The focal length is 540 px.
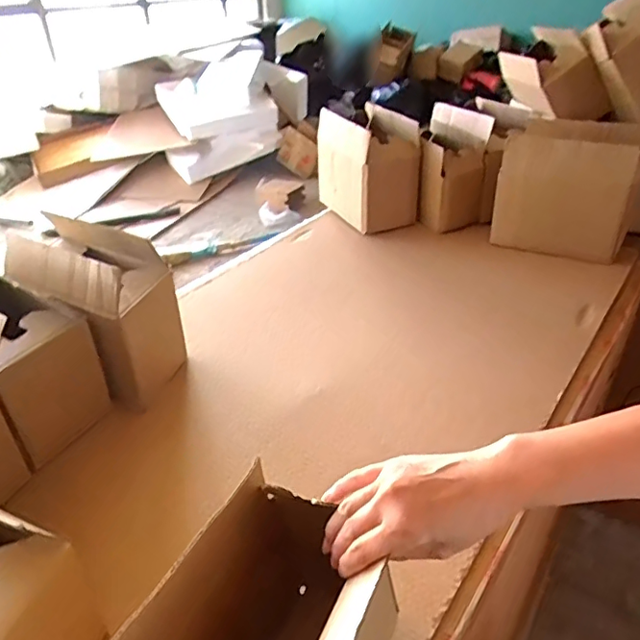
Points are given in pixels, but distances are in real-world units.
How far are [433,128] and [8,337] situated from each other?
41.55 inches

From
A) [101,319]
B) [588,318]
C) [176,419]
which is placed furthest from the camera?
[588,318]

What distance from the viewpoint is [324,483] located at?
66.4 centimetres

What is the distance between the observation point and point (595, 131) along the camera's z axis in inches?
43.73

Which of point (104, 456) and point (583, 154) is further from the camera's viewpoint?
point (583, 154)

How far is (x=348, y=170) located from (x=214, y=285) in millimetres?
415

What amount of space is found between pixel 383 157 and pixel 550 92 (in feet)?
1.36

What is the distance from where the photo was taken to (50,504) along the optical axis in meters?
0.65

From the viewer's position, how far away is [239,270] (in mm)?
1101

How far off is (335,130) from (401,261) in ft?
1.06

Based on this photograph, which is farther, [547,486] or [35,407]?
[35,407]

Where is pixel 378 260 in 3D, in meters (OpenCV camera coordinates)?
(0.127, -0.129, 1.182)

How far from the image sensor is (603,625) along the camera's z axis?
1.21 meters

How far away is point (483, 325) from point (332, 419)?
0.43m

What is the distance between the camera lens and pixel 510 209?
1266mm

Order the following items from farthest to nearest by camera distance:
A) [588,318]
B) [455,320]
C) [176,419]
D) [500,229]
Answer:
1. [500,229]
2. [455,320]
3. [588,318]
4. [176,419]

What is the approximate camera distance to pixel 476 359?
1.06m

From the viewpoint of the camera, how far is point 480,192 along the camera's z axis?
1190 millimetres

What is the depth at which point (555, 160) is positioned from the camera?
1059 millimetres

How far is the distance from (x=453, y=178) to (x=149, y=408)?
791mm

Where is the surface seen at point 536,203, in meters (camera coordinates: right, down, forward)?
(0.492, -0.265, 1.225)

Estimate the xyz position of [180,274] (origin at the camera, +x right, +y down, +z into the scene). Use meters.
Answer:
(-0.711, -0.232, 2.743)

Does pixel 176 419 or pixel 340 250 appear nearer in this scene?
pixel 176 419
